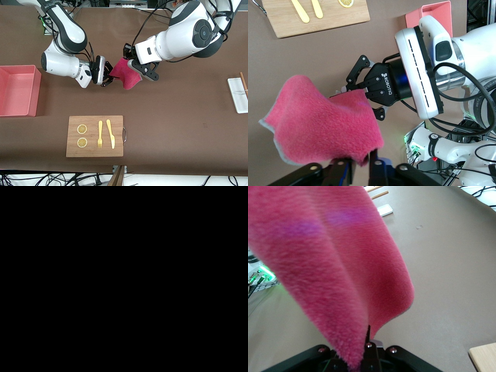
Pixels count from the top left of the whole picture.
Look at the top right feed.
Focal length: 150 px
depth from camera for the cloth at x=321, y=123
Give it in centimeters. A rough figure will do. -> Estimated at 13 centimeters.
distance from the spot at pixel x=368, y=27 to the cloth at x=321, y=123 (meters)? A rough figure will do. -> That's roughly 0.57 meters.
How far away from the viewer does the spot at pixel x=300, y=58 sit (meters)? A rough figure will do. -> Approximately 0.48 meters.
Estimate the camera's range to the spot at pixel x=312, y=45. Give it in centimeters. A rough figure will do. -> 50 centimeters from the camera.
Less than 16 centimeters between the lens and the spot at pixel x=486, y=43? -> no
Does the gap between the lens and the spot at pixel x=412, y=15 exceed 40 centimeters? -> yes
